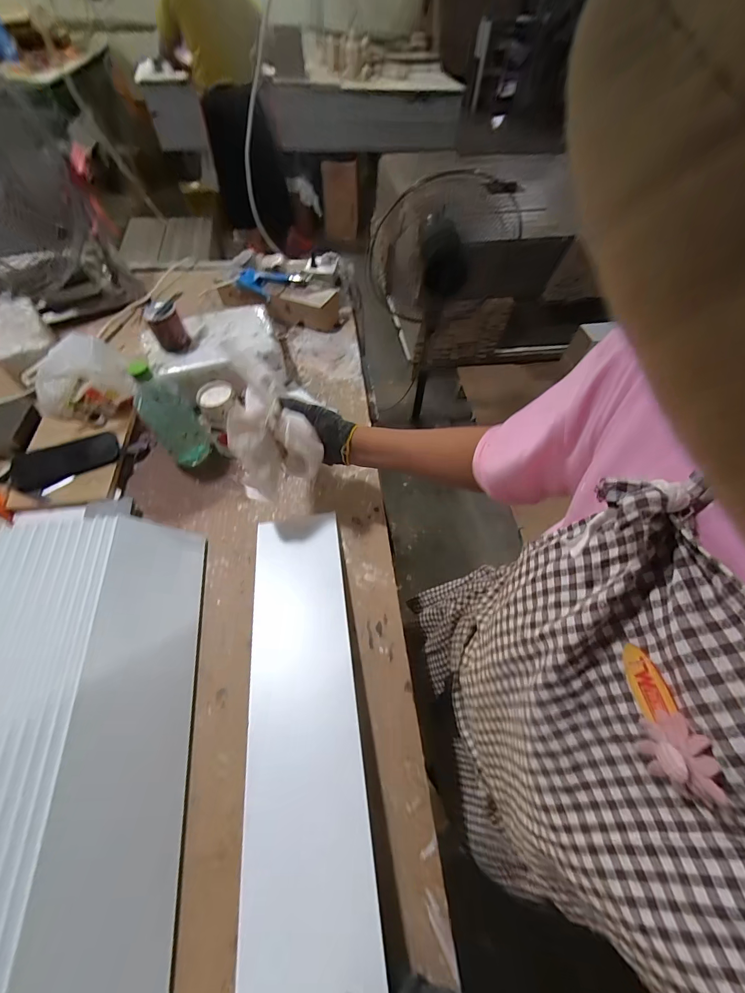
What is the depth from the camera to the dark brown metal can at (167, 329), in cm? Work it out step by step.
Opposite edges: (156, 301), (179, 354)
True size across the line of sight ≈ 11.6 cm
Size in pixels = √((179 - 156)² + (354 - 301)²) = 58 px
Focal length ≈ 370 px
Distance from the camera = focal length × true size / size in pixels = 370 × 11.6 / 58 = 74.0 cm
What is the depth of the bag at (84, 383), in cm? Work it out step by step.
Opposite edges: (34, 381), (134, 382)
True size across the line of sight ≈ 19.6 cm
Size in pixels = √((134 - 34)² + (382 - 381)²) = 100 px
Distance from the camera = focal length × true size / size in pixels = 370 × 19.6 / 100 = 72.5 cm
